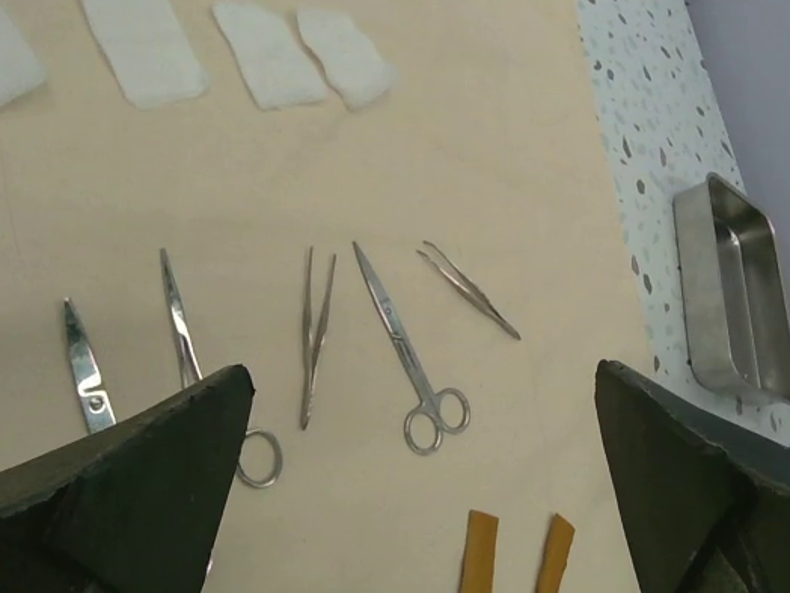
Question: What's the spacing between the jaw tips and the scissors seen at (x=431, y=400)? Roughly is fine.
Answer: 22 cm

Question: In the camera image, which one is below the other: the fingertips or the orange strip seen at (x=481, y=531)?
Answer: the orange strip seen at (x=481, y=531)

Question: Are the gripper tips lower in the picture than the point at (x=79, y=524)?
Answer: no

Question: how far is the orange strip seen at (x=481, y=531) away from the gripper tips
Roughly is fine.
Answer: 25 cm

